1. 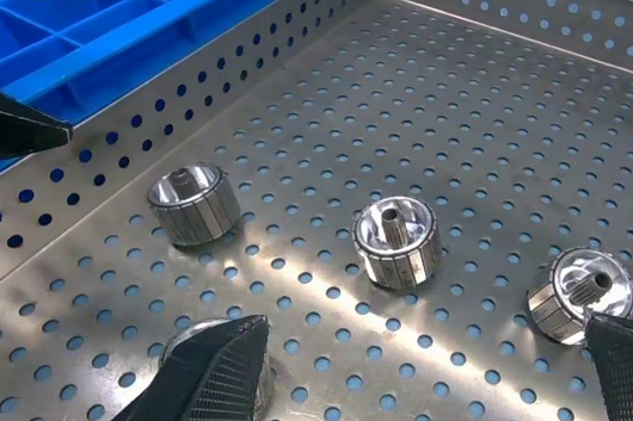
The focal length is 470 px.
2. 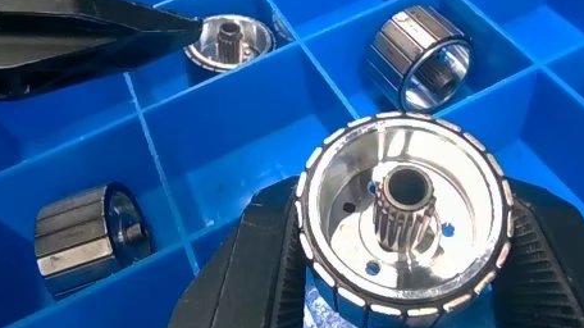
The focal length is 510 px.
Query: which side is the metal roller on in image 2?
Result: right
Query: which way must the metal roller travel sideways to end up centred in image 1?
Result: right
